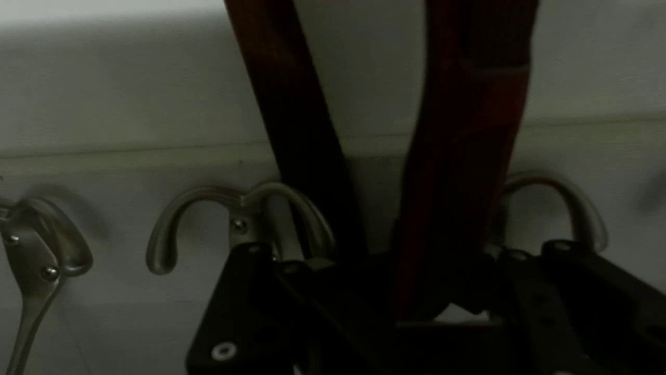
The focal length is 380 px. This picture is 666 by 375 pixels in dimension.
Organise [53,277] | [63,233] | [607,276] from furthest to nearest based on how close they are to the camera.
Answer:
[53,277], [63,233], [607,276]

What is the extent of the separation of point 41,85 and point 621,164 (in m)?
0.228

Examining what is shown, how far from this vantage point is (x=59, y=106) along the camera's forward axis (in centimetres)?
15.7

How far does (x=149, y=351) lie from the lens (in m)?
0.185

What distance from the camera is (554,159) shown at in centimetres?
14.3

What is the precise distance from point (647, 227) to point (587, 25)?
0.273 ft

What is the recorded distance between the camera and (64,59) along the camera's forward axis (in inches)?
5.90

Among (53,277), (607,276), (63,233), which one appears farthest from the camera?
(53,277)

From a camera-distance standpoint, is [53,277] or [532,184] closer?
[532,184]

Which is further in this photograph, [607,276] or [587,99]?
[587,99]

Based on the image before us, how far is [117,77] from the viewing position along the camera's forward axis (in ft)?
0.499

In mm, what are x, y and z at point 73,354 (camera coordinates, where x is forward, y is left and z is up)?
(186, 128, -80)

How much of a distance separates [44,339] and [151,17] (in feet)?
0.517

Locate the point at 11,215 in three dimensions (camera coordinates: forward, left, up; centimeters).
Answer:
(14.9, 12.6, -1.0)

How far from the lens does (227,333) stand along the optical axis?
0.089 meters

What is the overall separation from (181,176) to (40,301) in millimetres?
85

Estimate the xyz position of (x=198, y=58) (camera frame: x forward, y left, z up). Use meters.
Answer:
(0.149, 0.053, 0.051)

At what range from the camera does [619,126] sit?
5.95 inches

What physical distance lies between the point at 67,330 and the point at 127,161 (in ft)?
0.303

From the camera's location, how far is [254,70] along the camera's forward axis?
139mm

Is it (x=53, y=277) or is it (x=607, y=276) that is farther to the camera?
(x=53, y=277)

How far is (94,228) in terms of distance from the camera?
0.513 feet

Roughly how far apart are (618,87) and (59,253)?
22.2 centimetres
